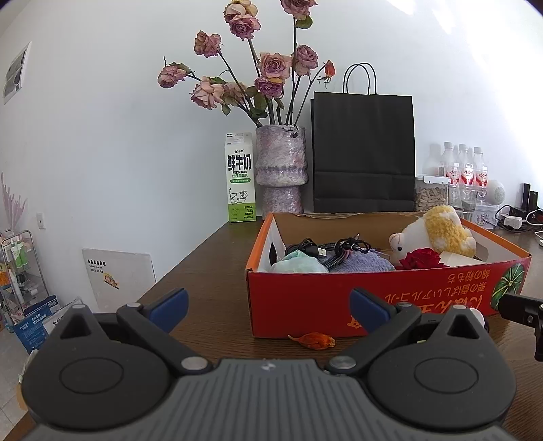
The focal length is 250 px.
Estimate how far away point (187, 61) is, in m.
0.65
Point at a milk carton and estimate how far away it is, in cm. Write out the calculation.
Position in the image: (238, 147)
Endpoints: (226, 177), (253, 176)
Apparent size = √((253 − 226)² + (177 − 176)²) = 27 px
Real size ≈ 6.8 cm
Distance from the camera = focal length × real size / apparent size = 250 × 6.8 / 27 = 63.0 cm
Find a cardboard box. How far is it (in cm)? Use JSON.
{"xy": [297, 305], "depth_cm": 20.4}
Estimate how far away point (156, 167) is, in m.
0.76
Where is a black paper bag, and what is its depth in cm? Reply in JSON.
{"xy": [362, 135], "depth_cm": 55.2}
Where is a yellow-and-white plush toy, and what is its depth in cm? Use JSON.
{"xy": [440, 230], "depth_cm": 28.5}
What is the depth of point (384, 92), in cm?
59.5
